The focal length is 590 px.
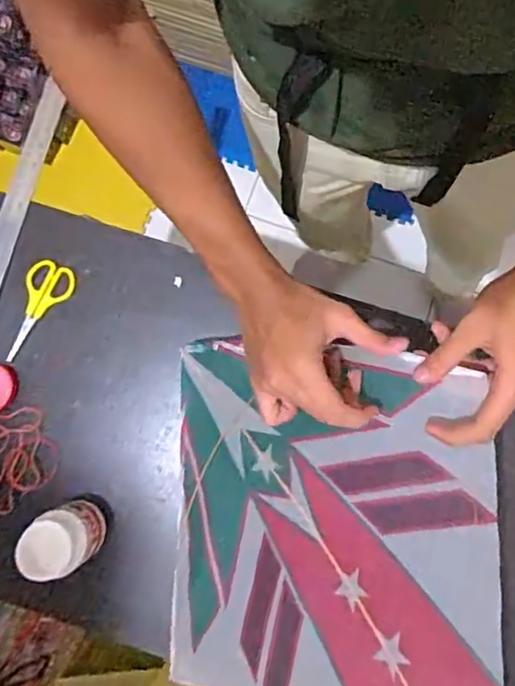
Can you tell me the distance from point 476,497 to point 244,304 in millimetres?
233

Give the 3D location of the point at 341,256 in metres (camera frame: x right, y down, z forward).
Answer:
(0.185, -0.194, 1.270)

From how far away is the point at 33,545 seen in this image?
61.0 cm

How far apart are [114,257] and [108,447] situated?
208 millimetres

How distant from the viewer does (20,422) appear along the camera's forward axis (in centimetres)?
69.4

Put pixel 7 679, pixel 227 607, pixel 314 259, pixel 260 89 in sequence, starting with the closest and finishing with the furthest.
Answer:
pixel 260 89, pixel 227 607, pixel 7 679, pixel 314 259

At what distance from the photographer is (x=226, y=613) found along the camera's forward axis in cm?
62.4

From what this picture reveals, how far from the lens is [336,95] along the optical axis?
43.0 centimetres

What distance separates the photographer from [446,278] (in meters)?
1.182

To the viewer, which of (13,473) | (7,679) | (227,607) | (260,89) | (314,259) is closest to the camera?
(260,89)

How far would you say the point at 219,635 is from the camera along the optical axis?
628 mm

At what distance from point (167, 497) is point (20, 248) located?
0.324m

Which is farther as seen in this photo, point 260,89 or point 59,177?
point 59,177

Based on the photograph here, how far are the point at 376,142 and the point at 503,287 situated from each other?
0.156 meters

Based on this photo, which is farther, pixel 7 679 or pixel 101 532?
pixel 7 679

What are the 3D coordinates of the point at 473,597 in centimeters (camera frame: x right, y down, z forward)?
(16.2, 18.3, 46.1)

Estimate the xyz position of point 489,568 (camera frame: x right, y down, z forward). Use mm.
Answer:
(173, 162, 454)

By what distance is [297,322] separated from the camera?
47.7 cm

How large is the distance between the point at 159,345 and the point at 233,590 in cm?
25.8

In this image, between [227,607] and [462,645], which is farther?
[227,607]

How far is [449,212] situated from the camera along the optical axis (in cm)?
79.3

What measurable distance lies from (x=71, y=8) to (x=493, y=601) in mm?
494

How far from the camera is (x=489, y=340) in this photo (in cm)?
42.4
